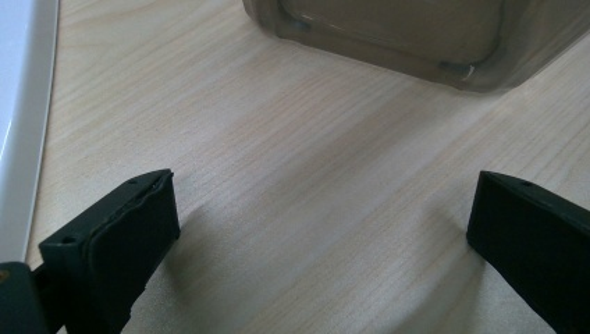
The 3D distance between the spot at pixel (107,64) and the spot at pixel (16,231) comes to 7 cm.
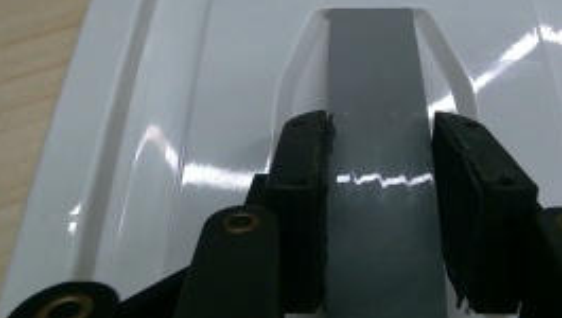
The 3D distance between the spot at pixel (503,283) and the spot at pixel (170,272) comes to 8 cm.
